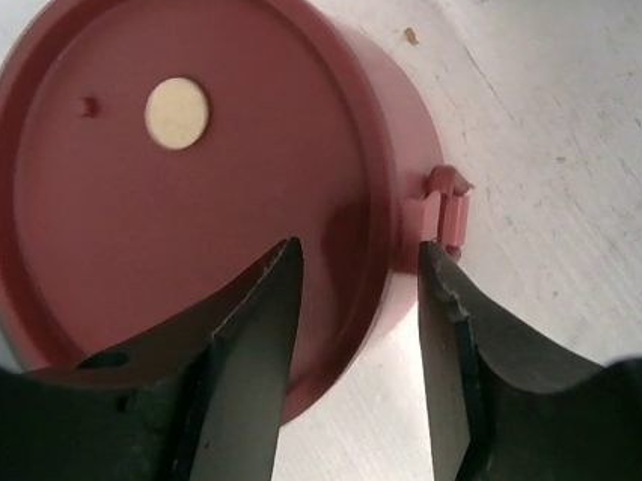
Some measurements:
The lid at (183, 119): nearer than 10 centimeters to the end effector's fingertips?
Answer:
Yes
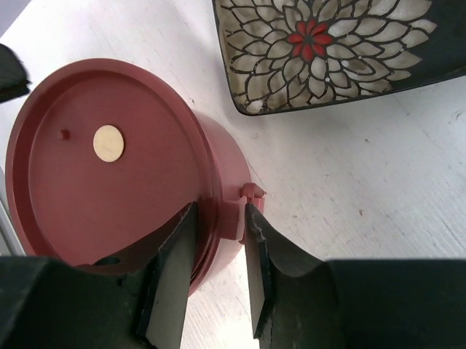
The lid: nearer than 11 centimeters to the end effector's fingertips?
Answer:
Yes
